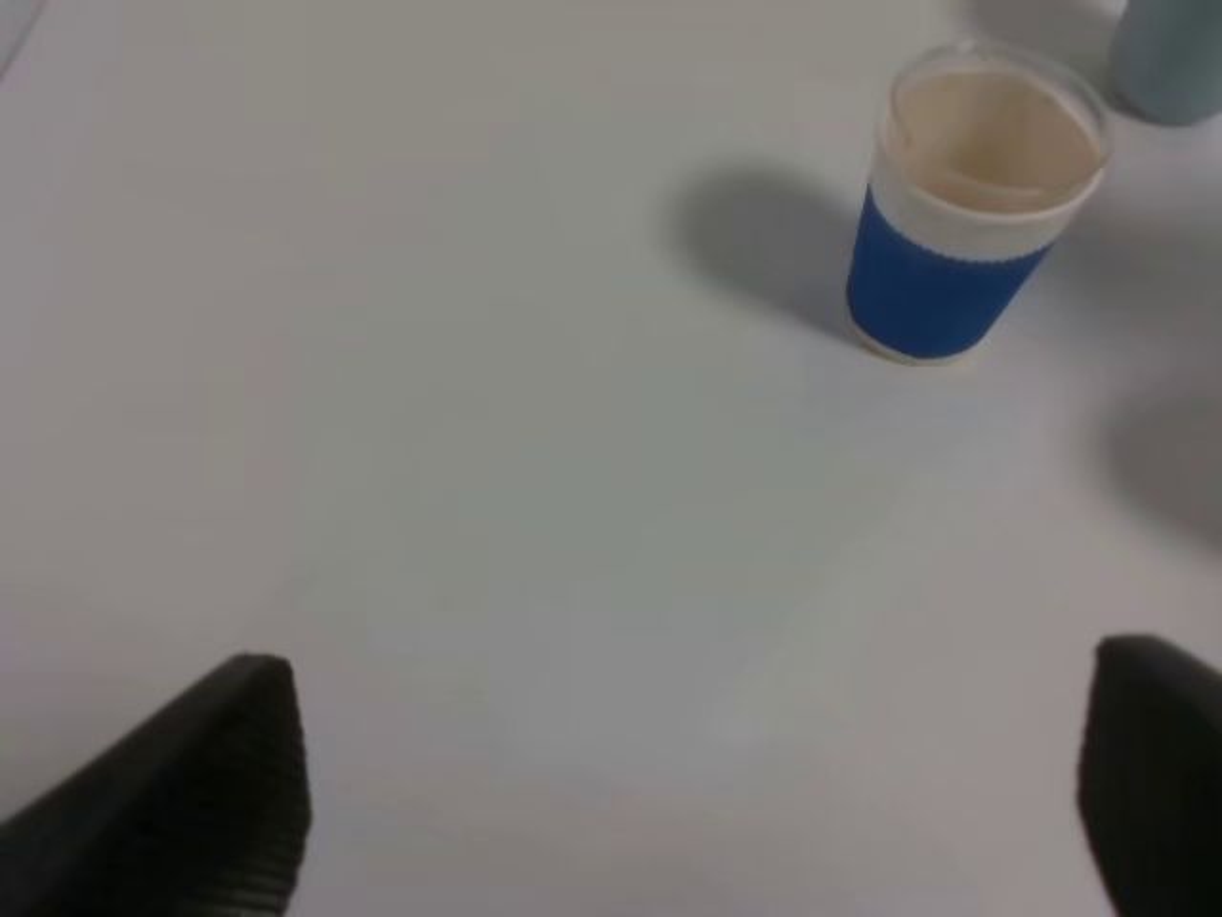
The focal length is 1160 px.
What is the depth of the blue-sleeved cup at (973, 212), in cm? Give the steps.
Real size ≈ 10.7 cm
Edges: (930, 363), (1019, 53)
Size in pixels = sqrt((1019 - 930)^2 + (363 - 53)^2) = 323 px
Distance from the camera = focal length * real size / size in pixels = 1160 * 10.7 / 323 = 38.4 cm
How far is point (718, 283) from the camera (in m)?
0.446
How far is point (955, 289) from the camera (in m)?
0.379
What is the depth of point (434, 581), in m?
0.364
